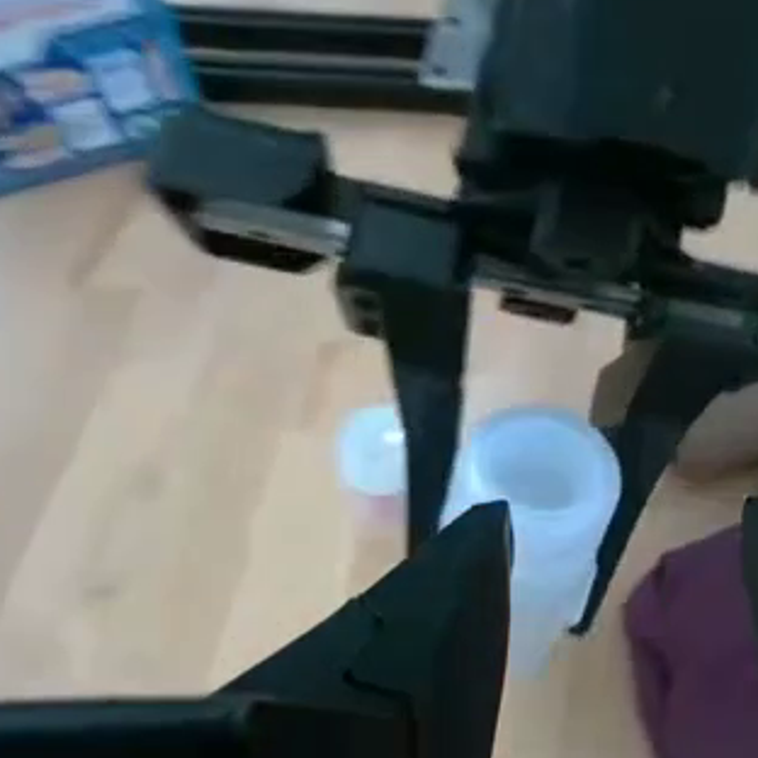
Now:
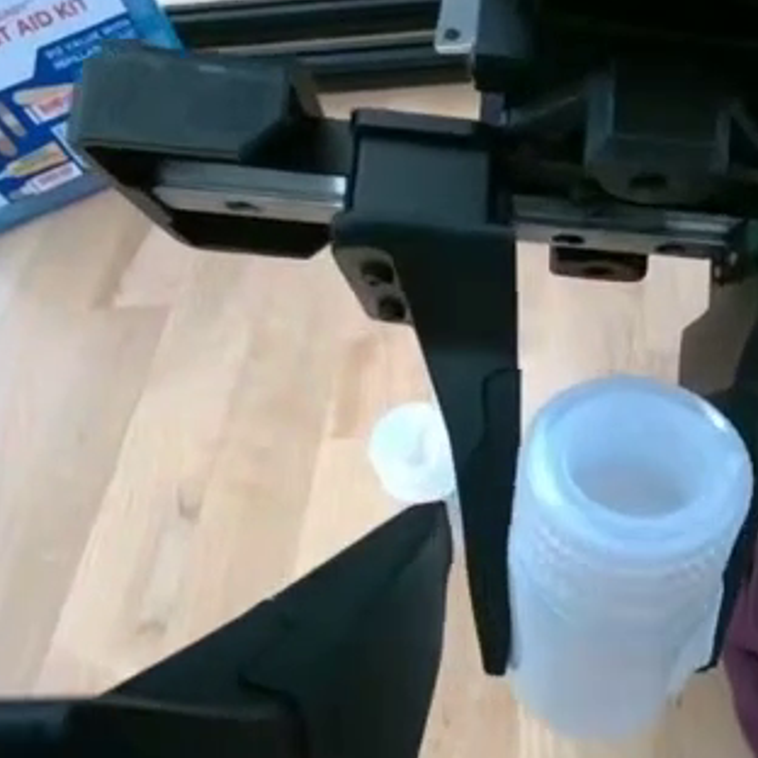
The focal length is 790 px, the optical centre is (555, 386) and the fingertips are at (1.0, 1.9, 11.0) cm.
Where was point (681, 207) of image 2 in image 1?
[603, 279]
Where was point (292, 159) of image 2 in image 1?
[307, 204]
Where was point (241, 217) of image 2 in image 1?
[258, 241]
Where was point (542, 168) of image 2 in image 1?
[500, 237]
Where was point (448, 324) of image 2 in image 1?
[415, 350]
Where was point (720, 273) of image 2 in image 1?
[630, 330]
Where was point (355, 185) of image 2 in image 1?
[357, 237]
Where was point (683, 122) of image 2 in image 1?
[605, 225]
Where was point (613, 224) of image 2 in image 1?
[550, 285]
